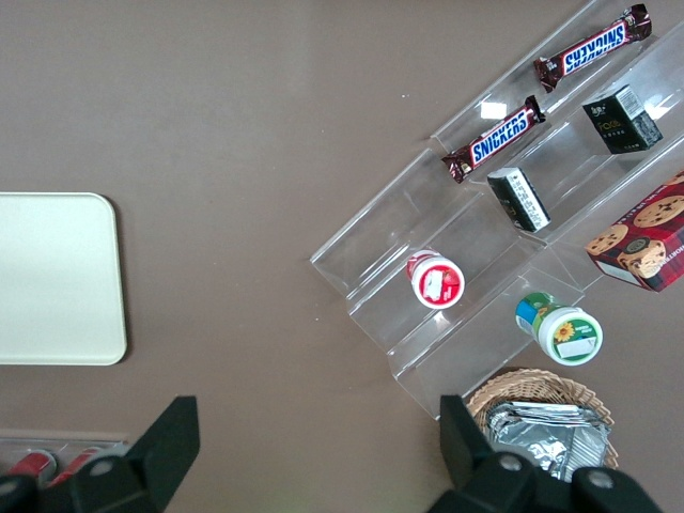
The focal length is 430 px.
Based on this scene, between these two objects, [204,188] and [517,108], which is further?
[204,188]

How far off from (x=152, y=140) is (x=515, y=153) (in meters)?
0.488

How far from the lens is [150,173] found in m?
0.593

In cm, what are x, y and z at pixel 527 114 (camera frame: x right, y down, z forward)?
(20.6, -16.0, 49.1)

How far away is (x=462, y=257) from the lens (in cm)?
60.5

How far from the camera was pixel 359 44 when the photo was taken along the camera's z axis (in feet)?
1.837

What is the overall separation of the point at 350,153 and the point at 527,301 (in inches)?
11.88

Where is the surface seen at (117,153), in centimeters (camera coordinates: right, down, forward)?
(-32.0, -13.8, 58.9)

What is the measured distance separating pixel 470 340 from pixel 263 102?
0.413m

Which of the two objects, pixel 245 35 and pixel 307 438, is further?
pixel 307 438

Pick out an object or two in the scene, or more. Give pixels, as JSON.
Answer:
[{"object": "cream-white tray", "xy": [53, 278]}]

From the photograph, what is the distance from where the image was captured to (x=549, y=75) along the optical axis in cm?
52.0

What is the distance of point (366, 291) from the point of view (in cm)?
60.1

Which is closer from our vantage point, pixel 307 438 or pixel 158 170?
pixel 158 170

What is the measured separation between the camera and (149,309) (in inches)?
24.66

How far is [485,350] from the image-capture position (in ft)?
1.712

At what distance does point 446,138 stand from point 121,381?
596 millimetres

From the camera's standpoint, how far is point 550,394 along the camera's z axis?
1.969 ft
